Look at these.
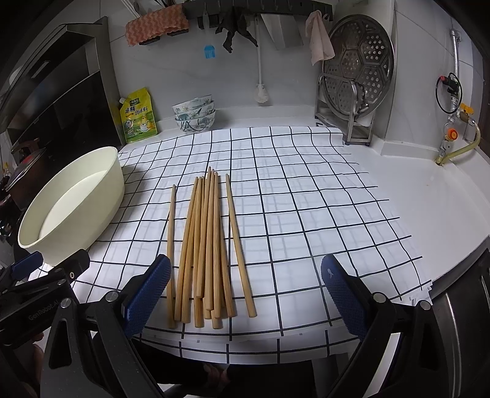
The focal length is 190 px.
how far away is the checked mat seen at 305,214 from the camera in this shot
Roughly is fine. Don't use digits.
Ten inches.
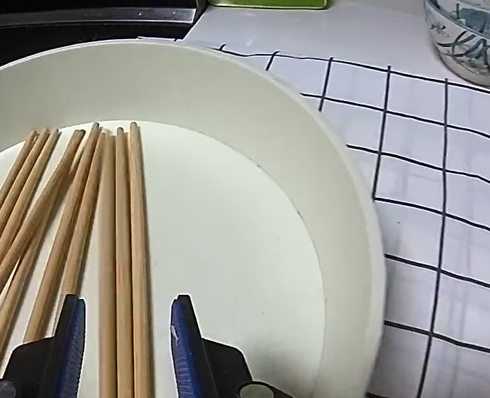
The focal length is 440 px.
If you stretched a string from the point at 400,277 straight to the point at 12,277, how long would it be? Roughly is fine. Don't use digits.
Eight inches.
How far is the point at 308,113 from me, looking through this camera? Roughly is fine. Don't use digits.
Eight inches.
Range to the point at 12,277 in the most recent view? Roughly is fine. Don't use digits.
Eight inches.
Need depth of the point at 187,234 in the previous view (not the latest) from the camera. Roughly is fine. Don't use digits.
Nine inches.
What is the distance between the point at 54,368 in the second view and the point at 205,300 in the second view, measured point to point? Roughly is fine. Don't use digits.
Five inches.
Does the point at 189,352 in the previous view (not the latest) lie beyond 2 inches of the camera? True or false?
True.
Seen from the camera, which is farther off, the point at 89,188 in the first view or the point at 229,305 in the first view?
The point at 89,188 in the first view.
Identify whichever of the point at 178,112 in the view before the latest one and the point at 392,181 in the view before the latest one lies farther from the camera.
The point at 178,112 in the view before the latest one.
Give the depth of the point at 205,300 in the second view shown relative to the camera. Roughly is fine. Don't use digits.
Eight inches.
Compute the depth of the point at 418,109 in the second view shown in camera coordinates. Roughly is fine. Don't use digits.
Twelve inches.
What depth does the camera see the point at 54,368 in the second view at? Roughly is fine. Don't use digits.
Three inches.
